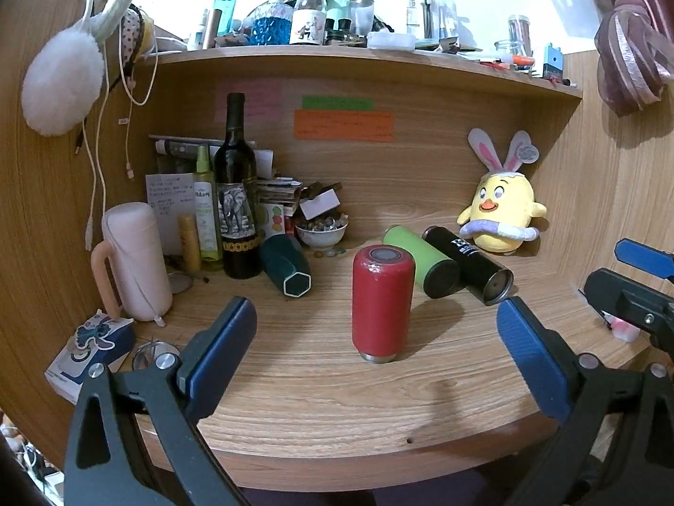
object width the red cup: 0.057 m
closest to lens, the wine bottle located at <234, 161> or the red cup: the red cup
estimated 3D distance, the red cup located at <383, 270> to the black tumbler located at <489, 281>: 0.215 m
